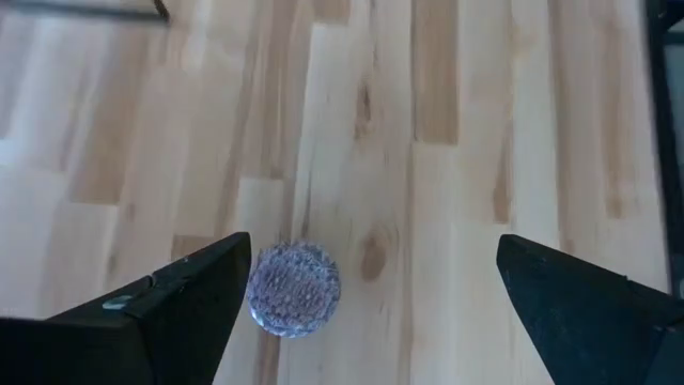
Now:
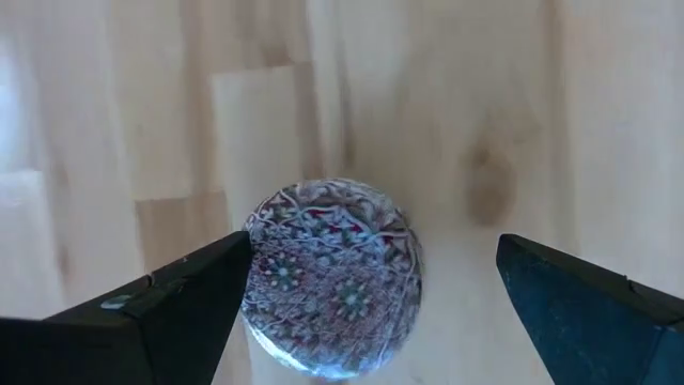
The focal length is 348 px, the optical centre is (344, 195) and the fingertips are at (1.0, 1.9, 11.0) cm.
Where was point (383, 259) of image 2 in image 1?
[326, 279]
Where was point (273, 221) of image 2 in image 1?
[277, 255]
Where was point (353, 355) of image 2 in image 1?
[305, 323]
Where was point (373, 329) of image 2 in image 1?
[316, 311]
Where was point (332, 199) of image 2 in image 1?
[307, 249]
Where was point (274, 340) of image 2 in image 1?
[265, 316]
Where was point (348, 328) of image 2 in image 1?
[305, 310]
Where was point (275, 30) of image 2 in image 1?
[280, 160]
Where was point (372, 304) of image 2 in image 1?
[318, 299]
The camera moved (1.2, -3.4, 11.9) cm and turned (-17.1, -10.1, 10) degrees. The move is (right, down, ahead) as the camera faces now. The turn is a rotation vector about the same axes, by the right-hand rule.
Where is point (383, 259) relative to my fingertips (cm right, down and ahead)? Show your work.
Match in image 1: (326, 279)
Lens distortion: small
With the camera's turn undone = (326, 279) rotated by (17.1, 10.1, -10) degrees = (393, 171)
Shift in y = 171 - 259 = -88 px
Pixels from centre = 171 - 195 = -24 px
Depth = (focal length * move down - pixels from centre * move ahead) / shift = (348 * (-3.4) - (-24) * 11.9) / (-88) = (-1183.2 - (-285.6)) / (-88) = -897.6 / (-88) = 10.2 cm
Right of the camera = (x - centre x) * depth / focal length = (383 - 344) * 10.2 / 348 = 1.1 cm
Down from the camera = (y - centre y) * depth / focal length = (259 - 195) * 10.2 / 348 = 1.9 cm
Offset = (right, down, depth) - fingertips = (1.1, 1.9, 10.2) - (1.0, 1.9, 11.0) = (0.1, 0.0, -0.8) cm
Between the fingers? yes
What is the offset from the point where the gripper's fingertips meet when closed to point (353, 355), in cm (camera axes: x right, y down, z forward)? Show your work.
Match in image 1: (305, 323)
Lens distortion: small
With the camera's turn undone = (305, 323) rotated by (17.1, 10.1, -10) degrees = (380, 213)
Shift in y = 213 - 355 = -142 px
Pixels from centre = 213 - 195 = 18 px
Depth = (focal length * move down - pixels from centre * move ahead) / shift = (348 * (-3.4) - 18 * 11.9) / (-142) = (-1183.2 - 214.2) / (-142) = -1397.4 / (-142) = 9.8 cm
Right of the camera = (x - centre x) * depth / focal length = (353 - 344) * 9.8 / 348 = 0.3 cm
Down from the camera = (y - centre y) * depth / focal length = (355 - 195) * 9.8 / 348 = 4.5 cm
Offset = (right, down, depth) - fingertips = (0.3, 4.5, 9.8) - (1.0, 1.9, 11.0) = (-0.7, 2.6, -1.2) cm
Between the fingers? no
